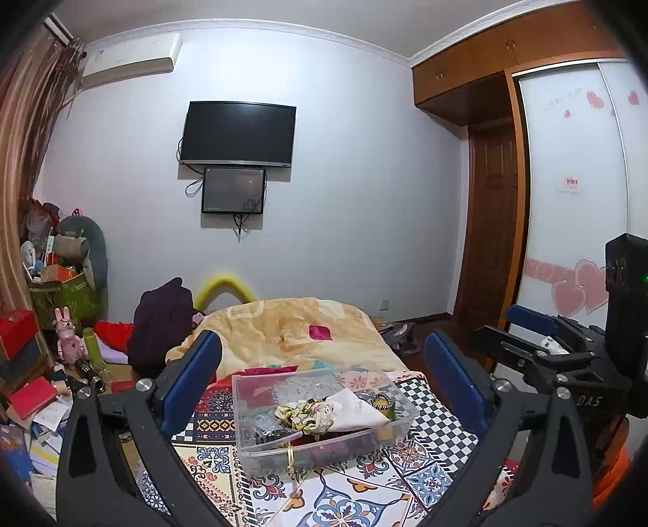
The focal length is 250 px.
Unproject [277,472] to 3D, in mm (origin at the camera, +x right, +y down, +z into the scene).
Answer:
(-65, 290, 247)

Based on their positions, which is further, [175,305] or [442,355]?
[175,305]

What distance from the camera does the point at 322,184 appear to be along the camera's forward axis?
5.557 ft

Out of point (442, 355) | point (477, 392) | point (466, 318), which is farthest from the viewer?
point (466, 318)

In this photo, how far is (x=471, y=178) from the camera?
81.41 inches

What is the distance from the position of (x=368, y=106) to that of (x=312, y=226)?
42.61 inches

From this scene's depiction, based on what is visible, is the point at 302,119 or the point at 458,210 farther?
the point at 458,210

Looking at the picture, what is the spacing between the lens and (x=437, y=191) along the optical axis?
2.070 meters

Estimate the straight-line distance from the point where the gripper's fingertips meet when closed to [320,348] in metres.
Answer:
0.697

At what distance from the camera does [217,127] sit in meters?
1.303

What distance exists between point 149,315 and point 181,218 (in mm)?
837

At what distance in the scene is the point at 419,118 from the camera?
1872mm

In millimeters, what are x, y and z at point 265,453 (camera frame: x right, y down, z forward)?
(-70, 227, 224)

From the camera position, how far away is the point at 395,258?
2034 mm

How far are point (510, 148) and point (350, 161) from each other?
1466mm

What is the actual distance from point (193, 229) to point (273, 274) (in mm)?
633

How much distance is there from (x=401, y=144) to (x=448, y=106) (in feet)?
1.999

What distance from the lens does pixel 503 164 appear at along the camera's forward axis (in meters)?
1.666

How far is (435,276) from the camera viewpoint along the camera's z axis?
225.3 cm

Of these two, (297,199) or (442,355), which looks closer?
(442,355)

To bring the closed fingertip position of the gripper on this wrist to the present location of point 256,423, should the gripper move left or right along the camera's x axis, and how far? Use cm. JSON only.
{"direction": "left", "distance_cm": 9.2}

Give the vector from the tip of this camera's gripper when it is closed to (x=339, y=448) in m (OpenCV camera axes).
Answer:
(0.020, 0.213, 0.131)

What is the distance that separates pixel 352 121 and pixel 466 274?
5.790ft

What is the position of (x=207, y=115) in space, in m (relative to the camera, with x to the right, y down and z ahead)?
(-0.747, -0.934, 1.260)

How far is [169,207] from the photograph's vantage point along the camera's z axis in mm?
1366

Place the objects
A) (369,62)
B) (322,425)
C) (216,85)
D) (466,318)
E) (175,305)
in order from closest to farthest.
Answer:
(322,425), (175,305), (216,85), (369,62), (466,318)

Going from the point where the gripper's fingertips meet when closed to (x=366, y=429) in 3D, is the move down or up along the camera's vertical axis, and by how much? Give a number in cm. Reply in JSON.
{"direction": "down", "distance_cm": 18.6}
